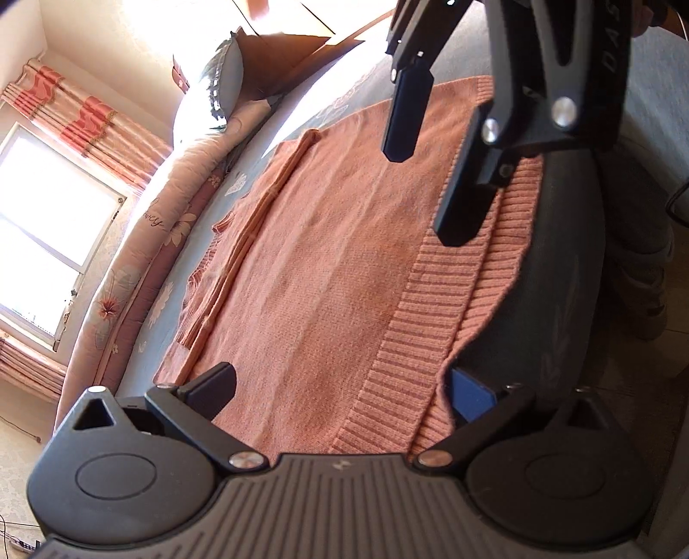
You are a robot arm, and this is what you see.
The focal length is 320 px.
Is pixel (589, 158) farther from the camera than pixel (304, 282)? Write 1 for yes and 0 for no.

0

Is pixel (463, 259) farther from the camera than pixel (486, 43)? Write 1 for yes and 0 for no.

0

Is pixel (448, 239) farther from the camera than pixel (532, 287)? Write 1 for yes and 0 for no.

0

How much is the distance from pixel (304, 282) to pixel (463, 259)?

around 15.6 centimeters

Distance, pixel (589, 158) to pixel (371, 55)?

around 63.2 centimeters

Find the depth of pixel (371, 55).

around 58.7 centimeters

